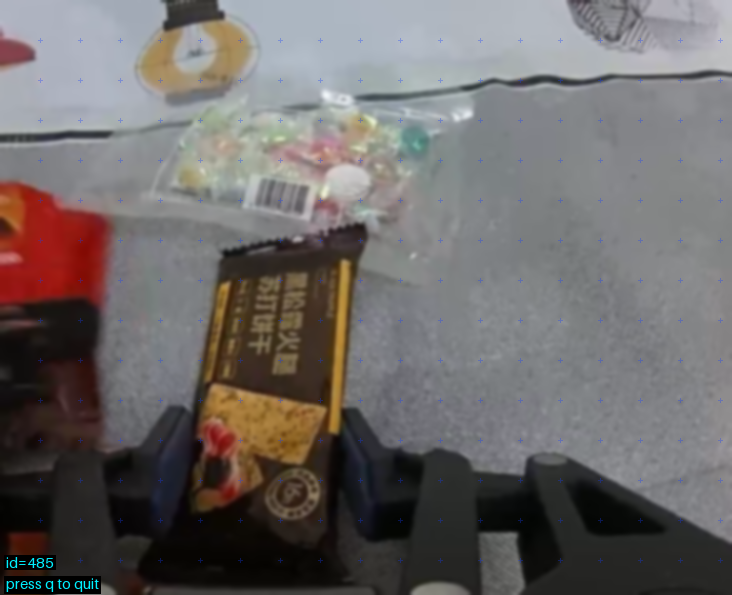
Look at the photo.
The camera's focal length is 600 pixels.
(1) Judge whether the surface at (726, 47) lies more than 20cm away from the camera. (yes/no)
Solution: Yes
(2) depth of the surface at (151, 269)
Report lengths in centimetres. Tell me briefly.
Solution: Looks like 21.0cm.
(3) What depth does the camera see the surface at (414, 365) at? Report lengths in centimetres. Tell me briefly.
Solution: Roughly 18.0cm.
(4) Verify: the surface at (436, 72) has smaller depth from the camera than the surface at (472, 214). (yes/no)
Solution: No
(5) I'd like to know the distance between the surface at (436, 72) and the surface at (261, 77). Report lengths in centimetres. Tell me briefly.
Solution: About 8.8cm, straight-line.
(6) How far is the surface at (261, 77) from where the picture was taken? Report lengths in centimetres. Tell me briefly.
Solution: Roughly 28.3cm from the viewpoint.
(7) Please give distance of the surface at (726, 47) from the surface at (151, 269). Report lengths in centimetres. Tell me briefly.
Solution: Around 35.5cm, point to point.
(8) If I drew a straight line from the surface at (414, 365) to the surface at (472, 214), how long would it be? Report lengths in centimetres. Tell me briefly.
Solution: It comes to 7.1cm.
